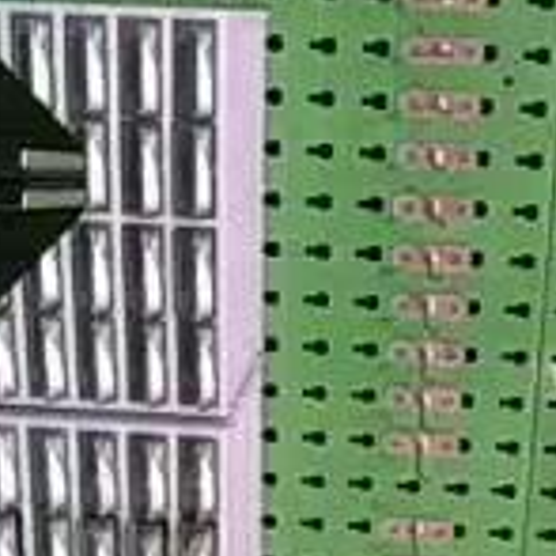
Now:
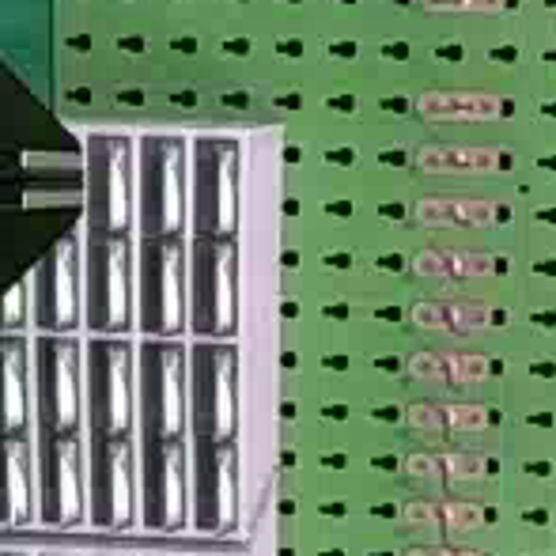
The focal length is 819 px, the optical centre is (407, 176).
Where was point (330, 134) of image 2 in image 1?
[314, 22]
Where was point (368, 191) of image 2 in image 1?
[352, 81]
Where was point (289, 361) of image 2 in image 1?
[273, 250]
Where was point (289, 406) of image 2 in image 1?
[272, 294]
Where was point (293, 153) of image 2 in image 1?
[276, 41]
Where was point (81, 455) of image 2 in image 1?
[65, 334]
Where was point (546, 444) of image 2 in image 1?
[524, 334]
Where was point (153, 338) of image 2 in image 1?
[133, 220]
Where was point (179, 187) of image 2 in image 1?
[157, 67]
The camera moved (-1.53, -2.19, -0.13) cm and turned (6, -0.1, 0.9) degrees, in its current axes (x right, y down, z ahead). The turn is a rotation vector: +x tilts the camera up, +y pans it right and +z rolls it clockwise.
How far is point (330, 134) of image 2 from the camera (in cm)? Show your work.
Match in image 1: (314, 22)
Lens distortion: small
Without the rotation = (314, 22) rotated by (-6, 0.1, -0.9) degrees = (315, 111)
Parallax in y = 111 − 134 = -23 px
Pixels from centre = 111 − 176 = -65 px
Depth = (focal length × move down − pixels from centre × move ahead) ÷ parallax = (819 × (-2.19) − (-65) × (-0.13)) ÷ (-23) = (-1793.61 − 8.45) ÷ (-23) = -1802.06 ÷ (-23) = 78.4 cm
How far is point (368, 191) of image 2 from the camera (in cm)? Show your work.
Match in image 1: (352, 81)
Lens distortion: small
Without the rotation = (352, 81) rotated by (-6, 0.1, -0.9) degrees = (353, 168)
Parallax in y = 168 − 191 = -23 px
Pixels from centre = 168 − 176 = -8 px
Depth = (focal length × move down − pixels from centre × move ahead) ÷ parallax = (819 × (-2.19) − (-8) × (-0.13)) ÷ (-23) = (-1793.61 − 1.04) ÷ (-23) = -1794.65 ÷ (-23) = 78.0 cm
